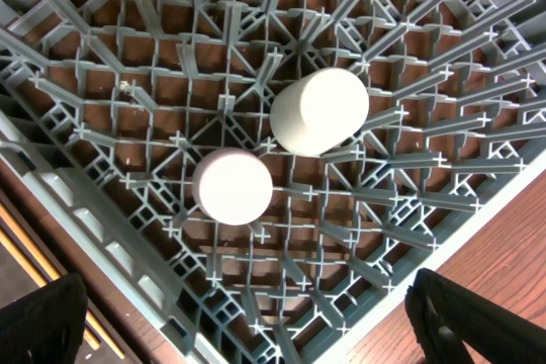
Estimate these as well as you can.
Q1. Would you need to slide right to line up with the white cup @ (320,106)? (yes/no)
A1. Yes

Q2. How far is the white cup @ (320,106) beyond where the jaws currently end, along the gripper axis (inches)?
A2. Approx. 7.4 in.

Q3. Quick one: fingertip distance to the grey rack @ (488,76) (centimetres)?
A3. About 41.9 cm from the grey rack @ (488,76).

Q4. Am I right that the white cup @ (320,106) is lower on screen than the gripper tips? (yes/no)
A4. No.

